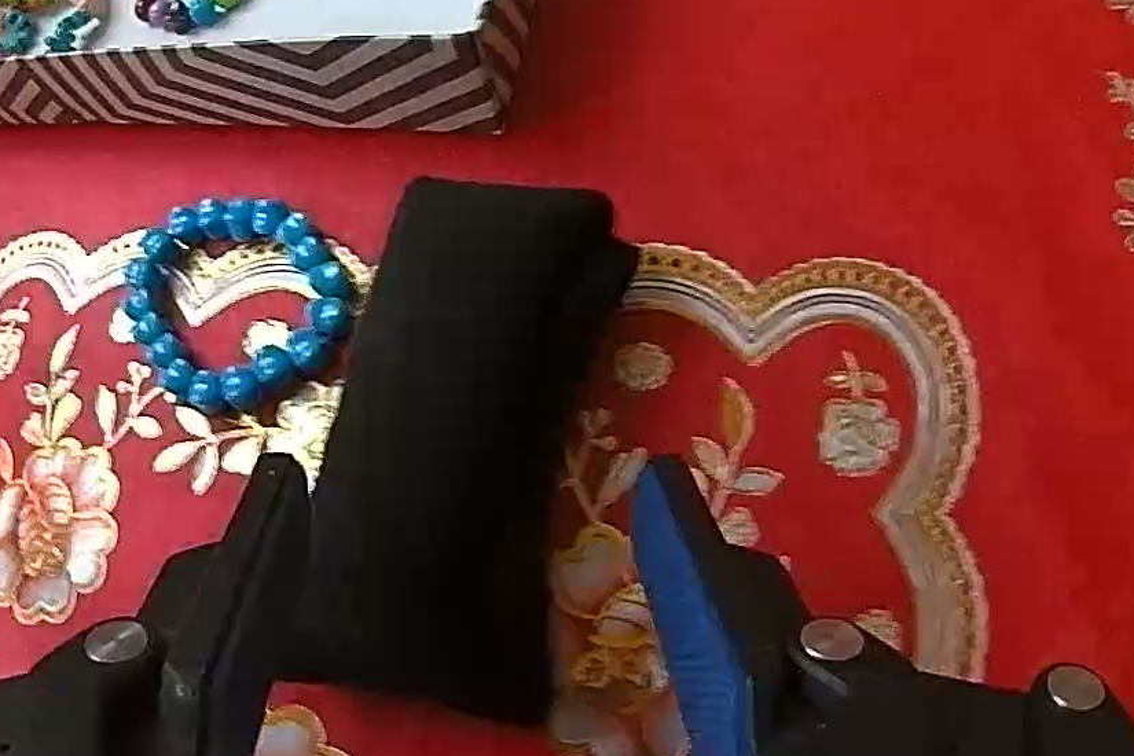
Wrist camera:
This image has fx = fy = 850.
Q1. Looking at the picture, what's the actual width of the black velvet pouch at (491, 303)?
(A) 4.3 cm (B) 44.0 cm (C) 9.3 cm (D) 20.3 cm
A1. A

